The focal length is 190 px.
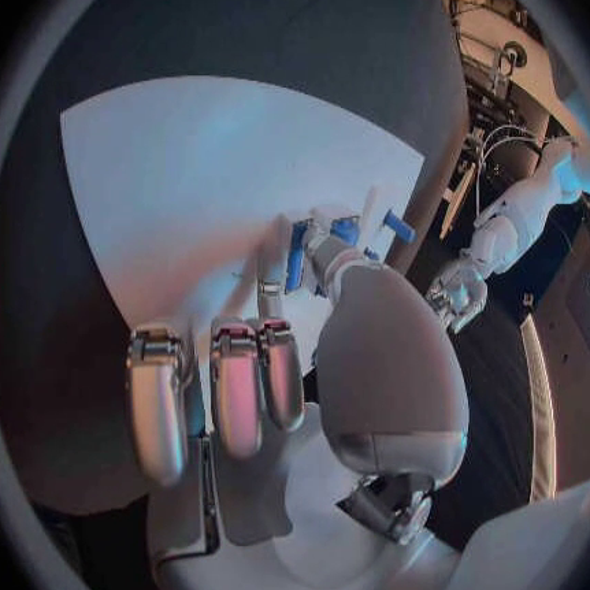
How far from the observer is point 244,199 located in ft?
0.328

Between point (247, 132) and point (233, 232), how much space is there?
4.7 cm

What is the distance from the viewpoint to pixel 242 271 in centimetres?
12.7

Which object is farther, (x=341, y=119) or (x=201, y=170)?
(x=341, y=119)

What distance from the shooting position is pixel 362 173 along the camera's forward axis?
0.155 m

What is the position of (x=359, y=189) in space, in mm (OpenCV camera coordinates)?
(63, -84, 166)

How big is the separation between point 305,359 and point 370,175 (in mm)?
261

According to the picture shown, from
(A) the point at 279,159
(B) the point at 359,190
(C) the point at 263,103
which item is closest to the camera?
(C) the point at 263,103

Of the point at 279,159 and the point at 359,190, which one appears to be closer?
the point at 279,159

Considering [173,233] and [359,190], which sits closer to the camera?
[173,233]

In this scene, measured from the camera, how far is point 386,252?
0.333 m

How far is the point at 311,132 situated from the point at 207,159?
0.067 metres

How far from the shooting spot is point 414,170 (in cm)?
22.9

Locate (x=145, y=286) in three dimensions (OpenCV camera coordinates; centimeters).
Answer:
(-8.2, -0.4, 8.2)

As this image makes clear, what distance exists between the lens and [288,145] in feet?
0.323

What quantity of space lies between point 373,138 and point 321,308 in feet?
0.580

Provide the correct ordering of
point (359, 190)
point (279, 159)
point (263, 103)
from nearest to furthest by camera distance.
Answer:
point (263, 103)
point (279, 159)
point (359, 190)

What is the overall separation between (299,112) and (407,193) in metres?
0.252

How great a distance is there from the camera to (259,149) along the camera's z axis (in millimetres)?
89

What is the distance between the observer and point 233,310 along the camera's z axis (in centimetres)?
13.9

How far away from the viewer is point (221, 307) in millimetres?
129

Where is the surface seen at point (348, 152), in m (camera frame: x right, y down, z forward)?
(0.043, -0.093, 0.131)

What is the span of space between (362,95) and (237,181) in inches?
4.39
